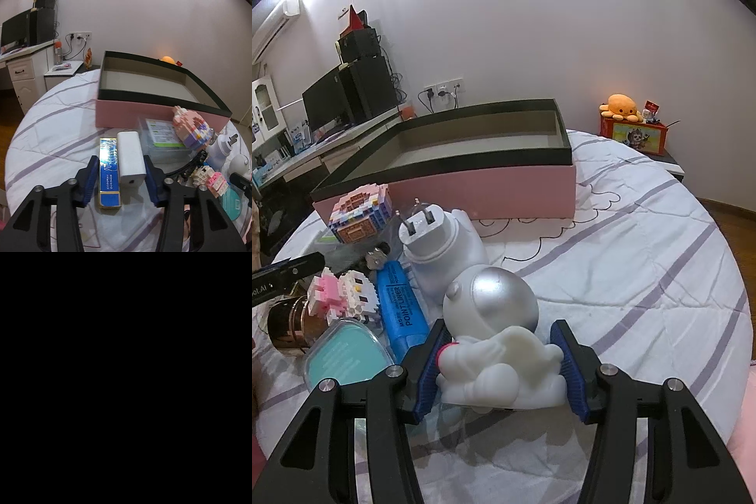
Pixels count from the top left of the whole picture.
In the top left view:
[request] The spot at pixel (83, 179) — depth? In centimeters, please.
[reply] Its depth is about 7.7 centimeters.
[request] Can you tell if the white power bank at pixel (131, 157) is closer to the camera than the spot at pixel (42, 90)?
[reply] Yes.
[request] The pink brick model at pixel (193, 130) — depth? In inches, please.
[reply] Looks like 4.6 inches.
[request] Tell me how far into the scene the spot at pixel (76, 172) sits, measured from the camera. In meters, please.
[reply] That's 0.114 meters.
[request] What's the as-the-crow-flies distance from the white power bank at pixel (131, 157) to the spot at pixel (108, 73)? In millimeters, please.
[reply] Somewhere around 255 millimeters.
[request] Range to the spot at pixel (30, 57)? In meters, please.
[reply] About 0.566 meters from the camera.
